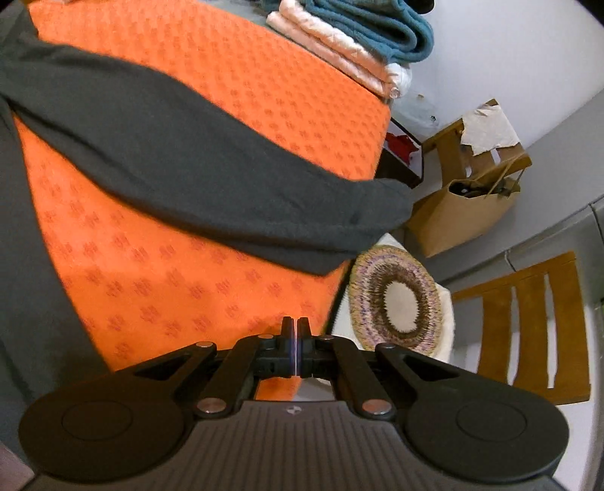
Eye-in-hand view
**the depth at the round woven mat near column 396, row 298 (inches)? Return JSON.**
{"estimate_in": 27.5}

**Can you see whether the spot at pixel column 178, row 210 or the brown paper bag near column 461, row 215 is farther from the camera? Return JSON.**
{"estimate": "brown paper bag near column 461, row 215"}

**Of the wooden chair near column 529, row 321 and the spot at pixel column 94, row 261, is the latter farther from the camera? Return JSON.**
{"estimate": false}

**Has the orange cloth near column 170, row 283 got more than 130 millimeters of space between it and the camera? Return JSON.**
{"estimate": true}

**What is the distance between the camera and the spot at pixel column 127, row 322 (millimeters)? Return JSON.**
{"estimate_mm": 142}

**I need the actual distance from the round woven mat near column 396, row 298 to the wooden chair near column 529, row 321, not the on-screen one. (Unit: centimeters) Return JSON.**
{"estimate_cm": 38.6}

